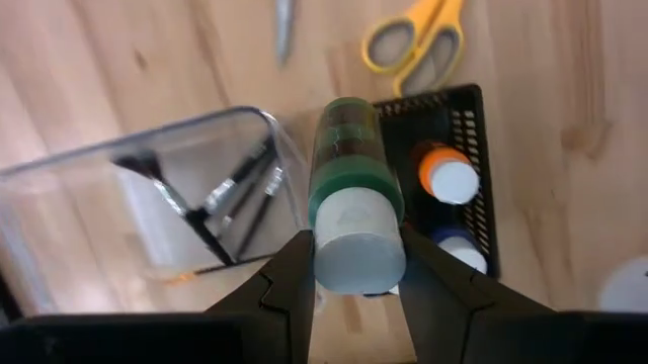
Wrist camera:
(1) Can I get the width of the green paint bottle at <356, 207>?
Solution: 3.0 centimetres
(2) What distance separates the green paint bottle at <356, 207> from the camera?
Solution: 9.4 centimetres
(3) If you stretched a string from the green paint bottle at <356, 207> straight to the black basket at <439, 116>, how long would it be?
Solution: 21.2 centimetres
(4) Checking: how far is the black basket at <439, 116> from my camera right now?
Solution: 27.7 centimetres
